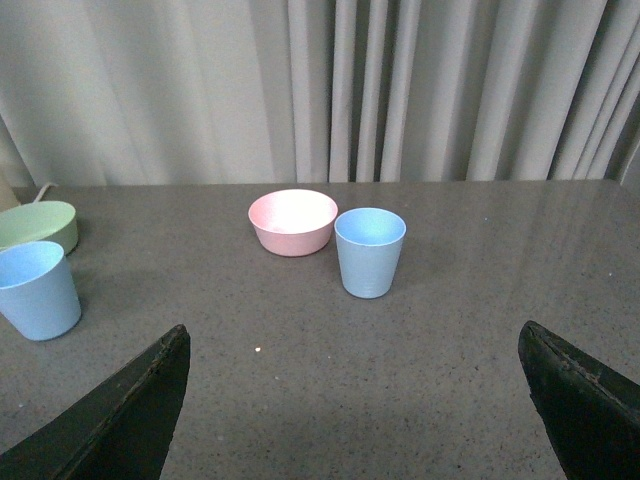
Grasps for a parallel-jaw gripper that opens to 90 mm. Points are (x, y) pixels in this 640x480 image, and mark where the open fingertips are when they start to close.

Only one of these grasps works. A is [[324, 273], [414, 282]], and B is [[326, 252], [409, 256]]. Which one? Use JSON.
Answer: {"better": "B", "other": "slips"}

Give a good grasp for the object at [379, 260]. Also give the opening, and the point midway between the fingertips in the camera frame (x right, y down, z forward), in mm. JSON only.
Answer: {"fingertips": [[325, 257], [409, 267]], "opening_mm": 88, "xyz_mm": [49, 19, 420]}

